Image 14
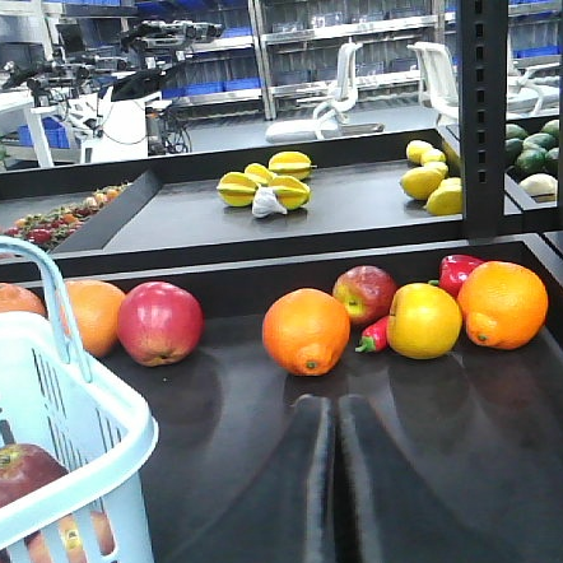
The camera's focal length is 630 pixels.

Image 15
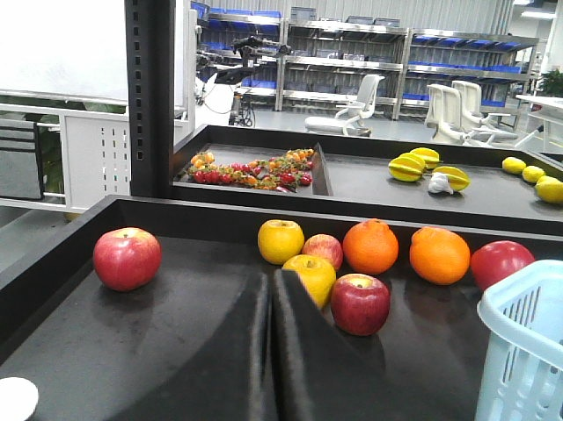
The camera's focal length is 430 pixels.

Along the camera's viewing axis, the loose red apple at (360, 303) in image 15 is 56.5 cm out.
